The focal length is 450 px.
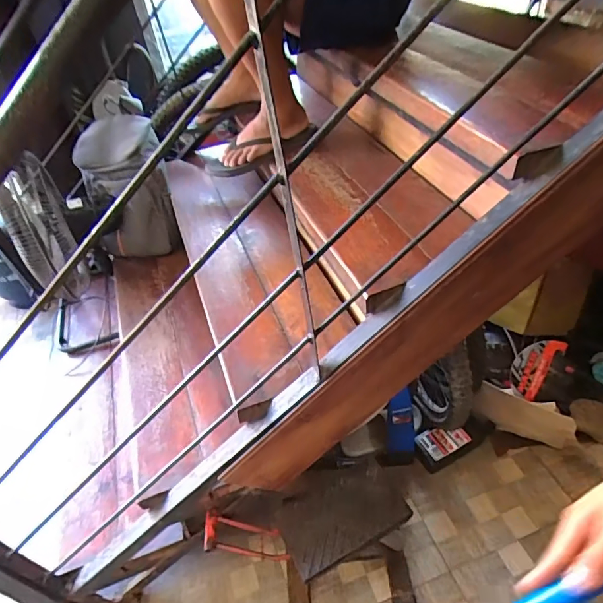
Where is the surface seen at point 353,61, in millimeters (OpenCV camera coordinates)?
(130, -606, 1137)

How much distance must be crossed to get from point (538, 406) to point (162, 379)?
0.970 m

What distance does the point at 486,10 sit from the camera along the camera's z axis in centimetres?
122.6

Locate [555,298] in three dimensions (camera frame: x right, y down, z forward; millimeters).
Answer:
(705, -8, 1254)

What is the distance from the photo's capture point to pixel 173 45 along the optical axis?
1850 mm

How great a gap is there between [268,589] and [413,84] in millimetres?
1219

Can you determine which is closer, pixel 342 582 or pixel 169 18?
pixel 342 582

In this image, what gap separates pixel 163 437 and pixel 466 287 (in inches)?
28.96

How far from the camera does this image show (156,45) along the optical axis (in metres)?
1.840

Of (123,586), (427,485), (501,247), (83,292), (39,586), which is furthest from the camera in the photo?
(83,292)

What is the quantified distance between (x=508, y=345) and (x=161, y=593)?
1.155 meters

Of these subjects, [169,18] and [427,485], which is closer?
[427,485]

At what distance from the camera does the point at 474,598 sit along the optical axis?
1.064 meters

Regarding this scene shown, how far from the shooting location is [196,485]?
2.975ft

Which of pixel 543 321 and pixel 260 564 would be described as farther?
pixel 543 321

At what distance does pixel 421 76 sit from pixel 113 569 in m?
1.247

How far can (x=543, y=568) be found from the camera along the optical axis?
0.439 m

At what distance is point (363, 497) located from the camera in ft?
3.325

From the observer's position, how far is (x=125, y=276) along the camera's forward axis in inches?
59.02

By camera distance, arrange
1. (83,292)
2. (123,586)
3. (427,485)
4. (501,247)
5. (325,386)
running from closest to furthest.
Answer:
(501,247) < (325,386) < (123,586) < (427,485) < (83,292)

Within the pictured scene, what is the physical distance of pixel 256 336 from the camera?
3.223 ft

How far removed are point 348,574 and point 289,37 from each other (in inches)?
54.40

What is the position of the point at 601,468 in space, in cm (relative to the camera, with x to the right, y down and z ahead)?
(83.1, 46.3, 125.1)
